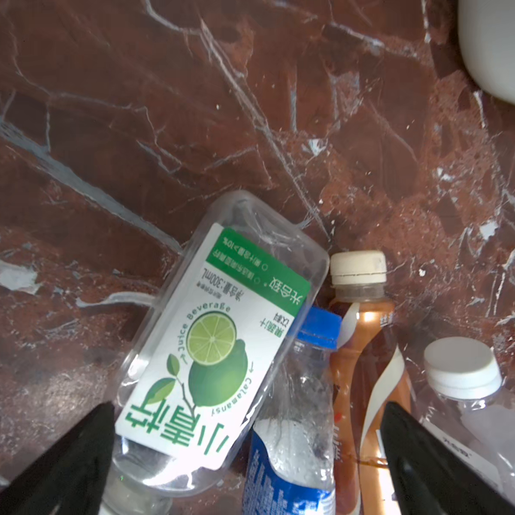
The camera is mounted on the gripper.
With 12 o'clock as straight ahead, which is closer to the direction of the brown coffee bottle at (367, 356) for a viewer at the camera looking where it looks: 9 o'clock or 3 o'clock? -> 3 o'clock.
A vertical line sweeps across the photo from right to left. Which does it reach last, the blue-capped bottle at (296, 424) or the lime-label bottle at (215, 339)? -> The lime-label bottle.
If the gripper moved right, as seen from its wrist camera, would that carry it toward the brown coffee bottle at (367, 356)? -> Yes.
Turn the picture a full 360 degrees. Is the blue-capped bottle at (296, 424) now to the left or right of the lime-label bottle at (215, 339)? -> Right.
